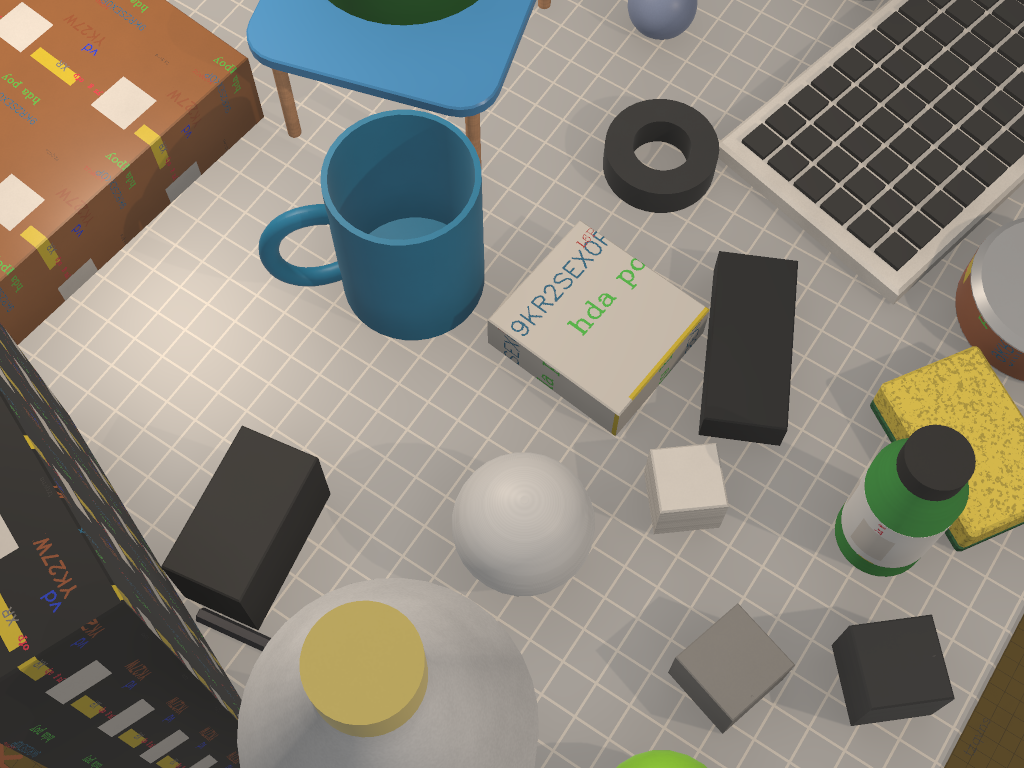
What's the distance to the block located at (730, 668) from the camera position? Approximately 24 in.
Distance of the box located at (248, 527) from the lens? Approximately 24 in.
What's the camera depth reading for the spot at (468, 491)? Approximately 24 in.
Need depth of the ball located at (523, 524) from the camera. Approximately 23 in.
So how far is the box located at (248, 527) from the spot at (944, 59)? Approximately 18 in.
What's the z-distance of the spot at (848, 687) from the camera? Approximately 24 in.
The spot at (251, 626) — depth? Approximately 25 in.
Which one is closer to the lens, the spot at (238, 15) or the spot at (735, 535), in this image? The spot at (735, 535).
